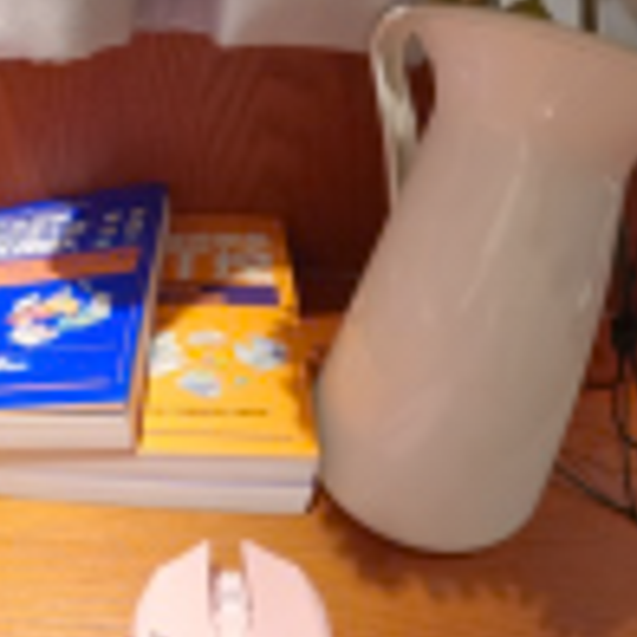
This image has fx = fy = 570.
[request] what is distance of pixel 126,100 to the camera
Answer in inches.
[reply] 13.0 inches
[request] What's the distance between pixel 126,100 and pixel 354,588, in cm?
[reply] 30.8 centimeters
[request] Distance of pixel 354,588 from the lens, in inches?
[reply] 8.6 inches
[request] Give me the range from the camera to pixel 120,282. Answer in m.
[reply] 0.267 meters
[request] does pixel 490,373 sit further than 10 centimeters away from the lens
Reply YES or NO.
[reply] YES
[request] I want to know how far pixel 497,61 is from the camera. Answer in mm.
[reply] 147 millimeters
